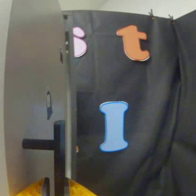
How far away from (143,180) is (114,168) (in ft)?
0.722

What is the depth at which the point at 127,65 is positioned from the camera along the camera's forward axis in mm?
930

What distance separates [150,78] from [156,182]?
2.369 ft

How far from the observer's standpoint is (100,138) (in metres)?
0.892

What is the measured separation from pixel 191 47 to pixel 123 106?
583 millimetres

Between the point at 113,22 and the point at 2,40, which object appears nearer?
the point at 2,40

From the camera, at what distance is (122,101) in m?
0.917

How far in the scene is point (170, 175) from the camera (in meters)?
0.880

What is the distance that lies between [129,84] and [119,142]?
364 millimetres

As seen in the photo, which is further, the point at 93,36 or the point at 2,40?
the point at 93,36

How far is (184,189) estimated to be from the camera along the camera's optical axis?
0.754m

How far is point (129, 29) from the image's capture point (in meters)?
0.935

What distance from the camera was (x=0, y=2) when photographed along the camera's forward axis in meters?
0.112

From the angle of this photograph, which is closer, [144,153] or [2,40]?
[2,40]

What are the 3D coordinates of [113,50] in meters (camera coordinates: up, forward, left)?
(0.295, 0.919, -0.091)

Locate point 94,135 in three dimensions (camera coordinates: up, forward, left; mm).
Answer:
(-221, 886, 14)

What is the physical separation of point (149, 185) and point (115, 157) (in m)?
0.350

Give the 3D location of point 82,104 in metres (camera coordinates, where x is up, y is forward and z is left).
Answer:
(-0.038, 0.876, 0.075)

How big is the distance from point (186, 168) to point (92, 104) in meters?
0.670

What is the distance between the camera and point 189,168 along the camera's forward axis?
2.537 ft

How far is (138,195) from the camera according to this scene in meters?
0.911
